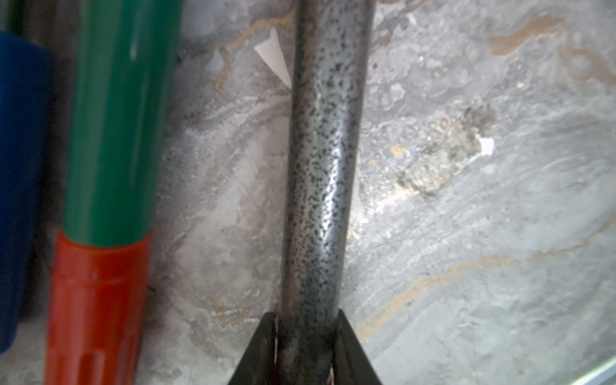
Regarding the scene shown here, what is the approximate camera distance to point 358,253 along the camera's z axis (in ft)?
0.317

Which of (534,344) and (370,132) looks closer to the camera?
(370,132)

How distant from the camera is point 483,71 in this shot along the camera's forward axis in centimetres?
8.5

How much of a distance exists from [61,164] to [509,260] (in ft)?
0.642

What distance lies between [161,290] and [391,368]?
0.117 meters

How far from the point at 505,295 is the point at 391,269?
62 mm

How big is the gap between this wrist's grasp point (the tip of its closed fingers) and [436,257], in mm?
67

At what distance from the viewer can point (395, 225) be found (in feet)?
0.313

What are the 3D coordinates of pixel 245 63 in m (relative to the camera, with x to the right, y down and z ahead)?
(-0.020, -0.045, 0.078)

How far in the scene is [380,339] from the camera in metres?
0.107

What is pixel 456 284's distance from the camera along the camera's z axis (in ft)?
0.340

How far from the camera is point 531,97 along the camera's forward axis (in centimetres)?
8.9

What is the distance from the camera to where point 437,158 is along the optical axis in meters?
0.091

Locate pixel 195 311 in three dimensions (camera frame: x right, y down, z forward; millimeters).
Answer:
(-47, 47, 95)

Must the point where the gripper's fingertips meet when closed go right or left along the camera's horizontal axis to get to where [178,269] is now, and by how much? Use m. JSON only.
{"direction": "left", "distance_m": 0.052}

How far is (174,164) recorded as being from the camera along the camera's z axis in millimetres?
83

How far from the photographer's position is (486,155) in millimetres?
92

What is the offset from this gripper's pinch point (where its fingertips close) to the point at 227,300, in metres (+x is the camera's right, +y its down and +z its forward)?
(-0.033, -0.008, 0.000)

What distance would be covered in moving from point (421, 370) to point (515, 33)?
149 mm

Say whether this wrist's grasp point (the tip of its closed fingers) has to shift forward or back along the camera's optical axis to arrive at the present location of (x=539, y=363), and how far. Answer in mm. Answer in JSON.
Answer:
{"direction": "forward", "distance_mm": 22}

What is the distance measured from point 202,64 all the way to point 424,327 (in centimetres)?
14.6

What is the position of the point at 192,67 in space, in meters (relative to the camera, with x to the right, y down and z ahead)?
(-0.039, -0.044, 0.077)

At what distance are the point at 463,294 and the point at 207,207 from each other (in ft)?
0.410

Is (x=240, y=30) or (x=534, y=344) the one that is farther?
(x=534, y=344)
